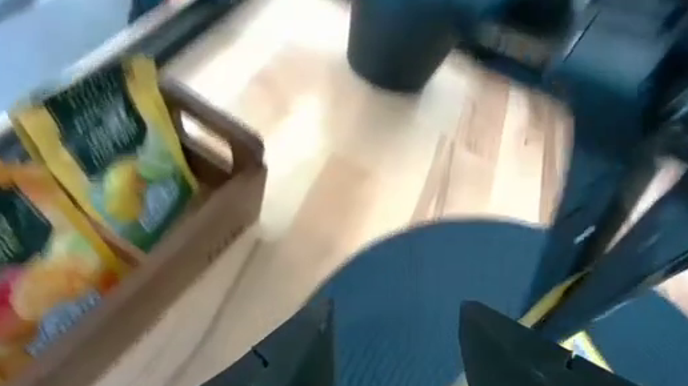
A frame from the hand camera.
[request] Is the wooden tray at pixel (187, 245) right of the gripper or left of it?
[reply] left
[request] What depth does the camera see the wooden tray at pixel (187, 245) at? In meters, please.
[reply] 0.204
